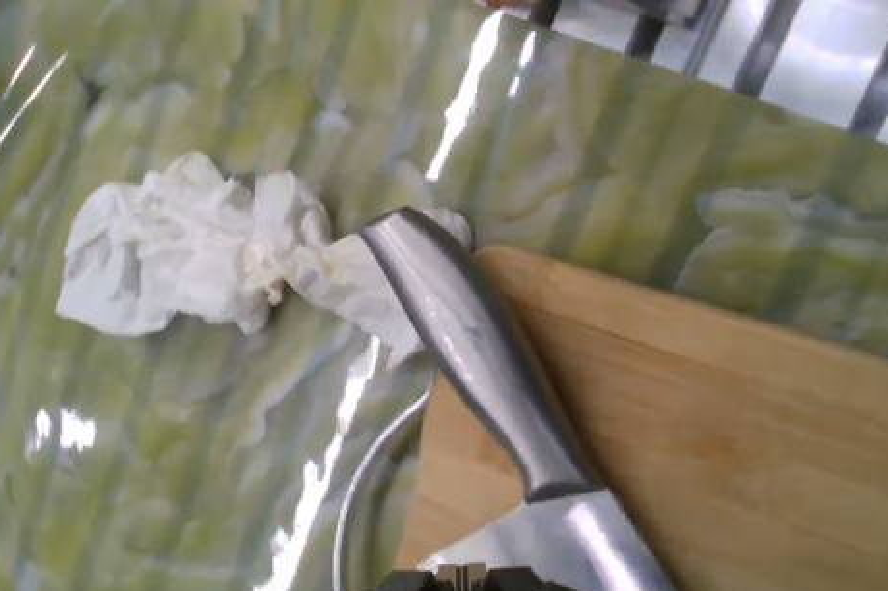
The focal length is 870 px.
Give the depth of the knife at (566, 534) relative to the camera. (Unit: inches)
10.8

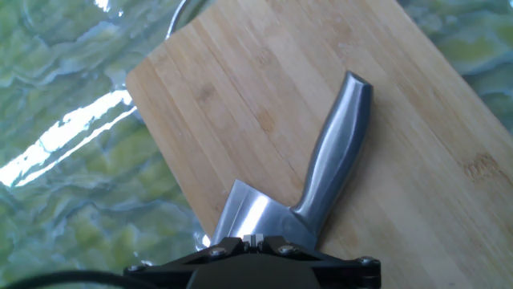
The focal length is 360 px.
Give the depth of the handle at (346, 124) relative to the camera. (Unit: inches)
10.1

